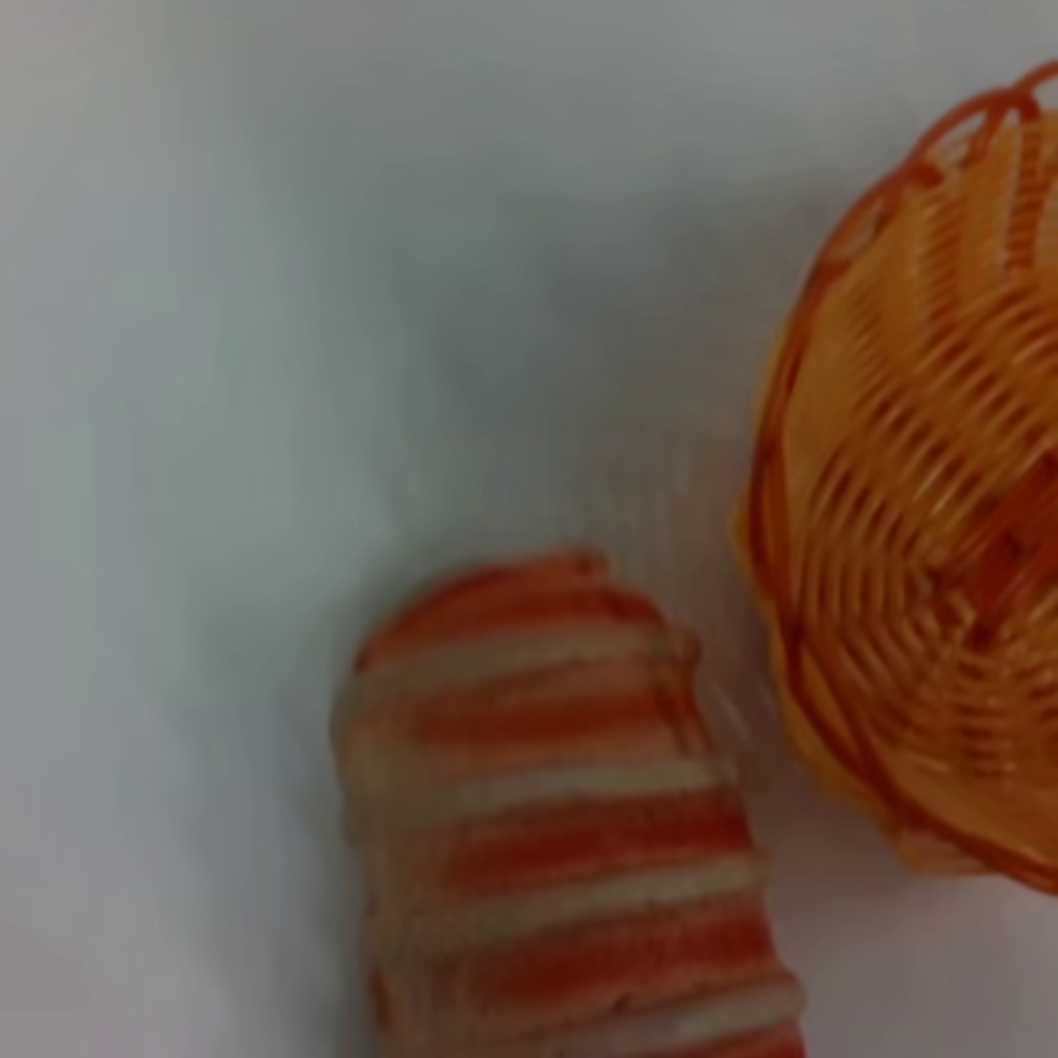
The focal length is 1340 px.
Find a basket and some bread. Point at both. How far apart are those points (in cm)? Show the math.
Basket: at (898, 508), depth ≈ 24.3 cm
Bread: at (560, 860), depth ≈ 18.5 cm
Gap in the image plane ≈ 8.6 cm
Depth gap = 24.3 − 18.5 = 5.8 cm
Straight-line distance = √(gap in the image plane² + depth gap²) = √(8.6² + 5.8²) = 10.4 cm
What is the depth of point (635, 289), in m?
0.266
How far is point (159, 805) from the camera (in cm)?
20.8
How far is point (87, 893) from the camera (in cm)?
20.1
